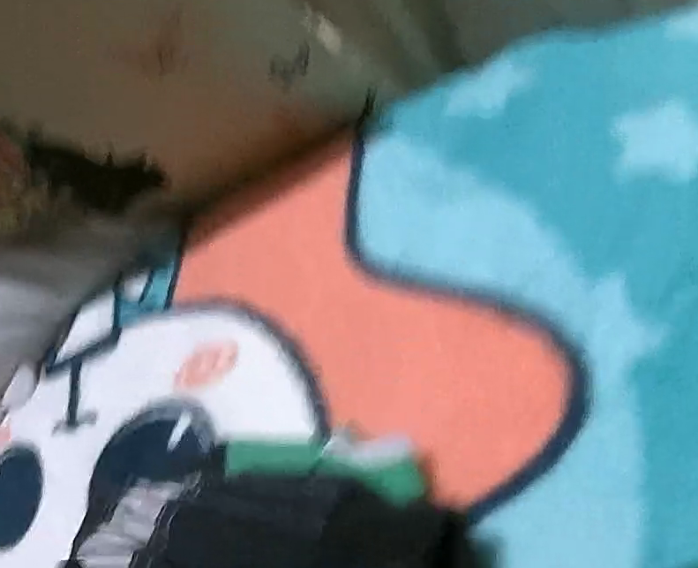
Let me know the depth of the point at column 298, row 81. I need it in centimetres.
I'd say 30.0 centimetres.
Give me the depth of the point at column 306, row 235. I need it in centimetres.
It's roughly 29.7 centimetres from the lens.
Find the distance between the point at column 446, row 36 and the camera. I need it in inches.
12.7 inches or so.
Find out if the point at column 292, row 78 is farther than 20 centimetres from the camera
Yes.
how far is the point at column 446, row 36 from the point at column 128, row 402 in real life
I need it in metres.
Around 0.304 metres, point to point.
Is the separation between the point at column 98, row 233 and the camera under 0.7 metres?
Yes.
